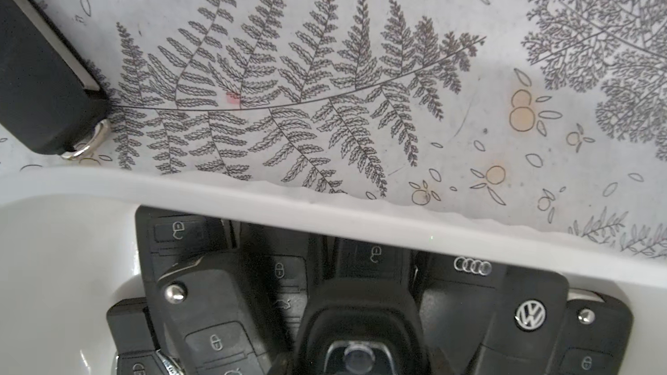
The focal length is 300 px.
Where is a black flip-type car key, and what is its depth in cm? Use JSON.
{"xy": [364, 259], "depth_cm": 11.8}
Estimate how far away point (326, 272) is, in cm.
12.2
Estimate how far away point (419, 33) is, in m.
0.12
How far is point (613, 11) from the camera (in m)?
0.12
